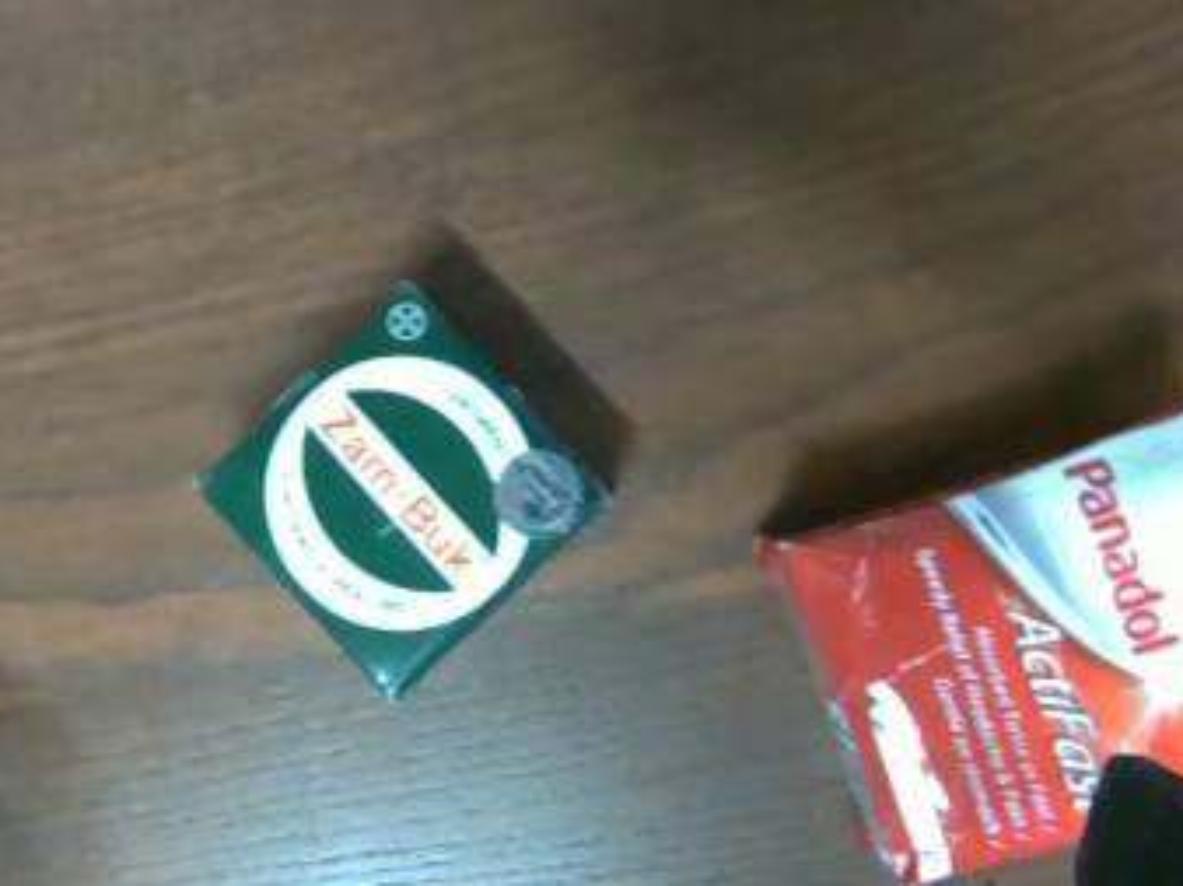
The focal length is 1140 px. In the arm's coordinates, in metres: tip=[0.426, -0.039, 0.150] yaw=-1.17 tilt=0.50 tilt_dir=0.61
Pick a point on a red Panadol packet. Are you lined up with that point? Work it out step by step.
Red Panadol packet: pixel (1037, 611)
Going straight down, the gripper lands at: (606, 628)
Offset right in the picture ≈ 0.082 m
Offset up in the picture ≈ 0.008 m
Picture right, in the arm's axes = (cos(yaw), sin(yaw)) = (cos(-1.17), sin(-1.17)) = (0.390, -0.921)
Picture up, in the arm's axes = (-sin(yaw), cos(yaw)) = (0.921, 0.390)
Move = offset right * picture right + offset up * picture up = 0.082 * (0.390, -0.921) + 0.008 * (0.921, 0.390) = (0.039, -0.072) m
New position = tip + move = (0.426, -0.039) + (0.039, -0.072) = (0.465, -0.111) m
Length of the move = sqrt(0.039^2 + (-0.072)^2) = 0.082 m
Lined up (within 0.02 m)? 0.082 >= 0.02, so no
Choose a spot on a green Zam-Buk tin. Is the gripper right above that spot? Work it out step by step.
Green Zam-Buk tin: pixel (400, 488)
Going straight down, the gripper lands at: (606, 628)
Offset right in the picture ≈ -0.040 m
Offset up in the picture ≈ 0.030 m
Picture right, in the arm's axes = (cos(yaw), sin(yaw)) = (cos(-1.17), sin(-1.17)) = (0.390, -0.921)
Picture up, in the arm's axes = (-sin(yaw), cos(yaw)) = (0.921, 0.390)
Move = offset right * picture right + offset up * picture up = -0.040 * (0.390, -0.921) + 0.030 * (0.921, 0.390) = (0.012, 0.049) m
New position = tip + move = (0.426, -0.039) + (0.012, 0.049) = (0.438, 0.010) m
Length of the move = sqrt(0.012^2 + 0.049^2) = 0.050 m
Lined up (within 0.02 m)? 0.050 >= 0.02, so no
